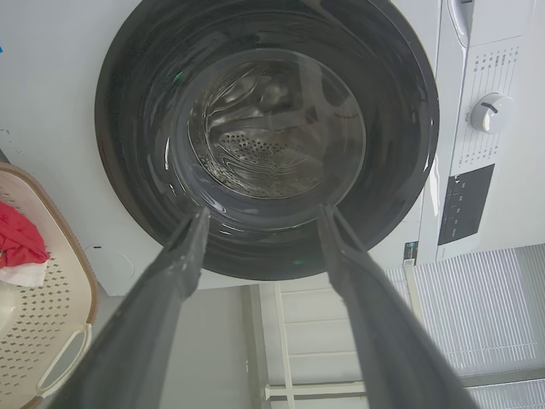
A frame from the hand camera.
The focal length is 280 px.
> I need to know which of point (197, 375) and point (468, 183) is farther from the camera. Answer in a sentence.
Point (197, 375) is further away.
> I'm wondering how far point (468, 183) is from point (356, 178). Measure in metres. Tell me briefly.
Around 0.206 m, point to point.
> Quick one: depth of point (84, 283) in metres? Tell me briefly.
About 0.476 m.
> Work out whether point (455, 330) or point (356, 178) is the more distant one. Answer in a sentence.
That's point (455, 330).
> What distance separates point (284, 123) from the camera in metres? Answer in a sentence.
That's 0.462 m.
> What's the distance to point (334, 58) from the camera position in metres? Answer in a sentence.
I'd say 0.364 m.
